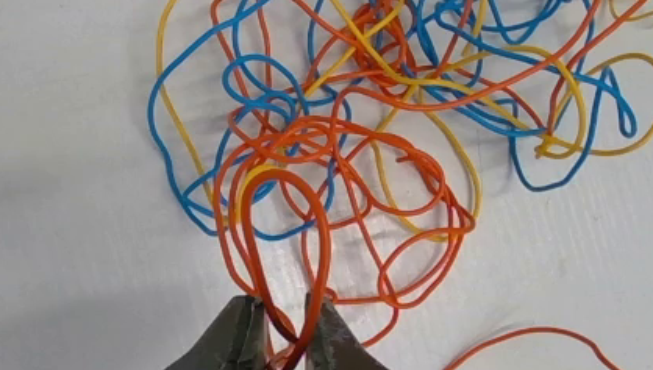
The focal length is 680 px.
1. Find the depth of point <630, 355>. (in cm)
approx. 25.6 centimetres
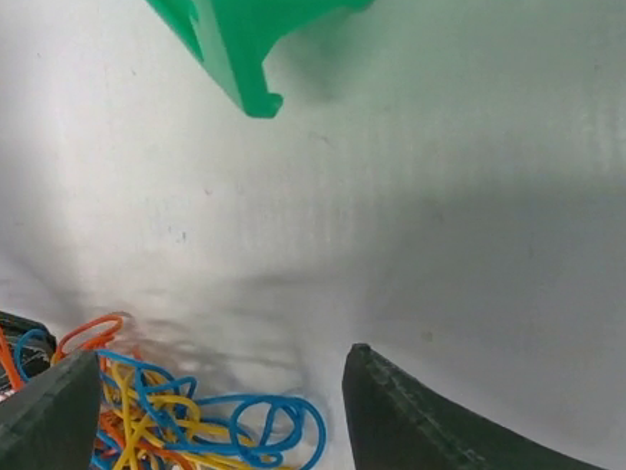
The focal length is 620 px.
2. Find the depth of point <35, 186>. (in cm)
approx. 23.5 centimetres
